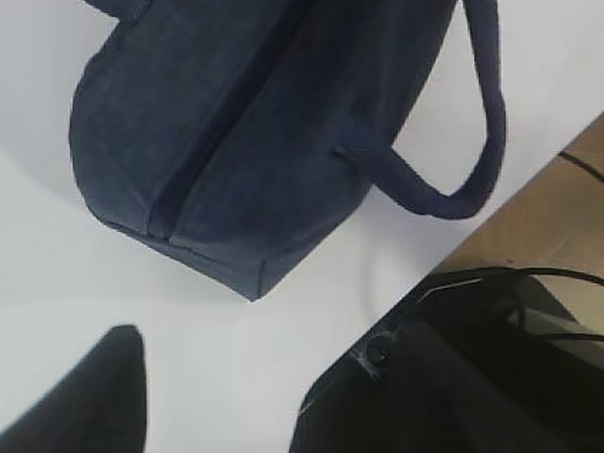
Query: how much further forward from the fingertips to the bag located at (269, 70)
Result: Approx. 18.5 centimeters.
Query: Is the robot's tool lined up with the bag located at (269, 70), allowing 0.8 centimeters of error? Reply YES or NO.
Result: NO.
